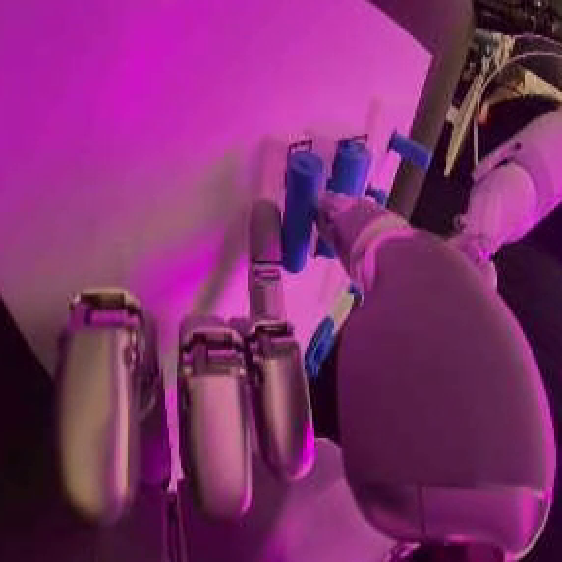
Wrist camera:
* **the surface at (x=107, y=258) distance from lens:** 80 millimeters
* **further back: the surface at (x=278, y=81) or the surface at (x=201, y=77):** The surface at (x=278, y=81)
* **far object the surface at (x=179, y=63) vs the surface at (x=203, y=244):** The surface at (x=203, y=244)
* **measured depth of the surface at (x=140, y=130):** 72 millimeters
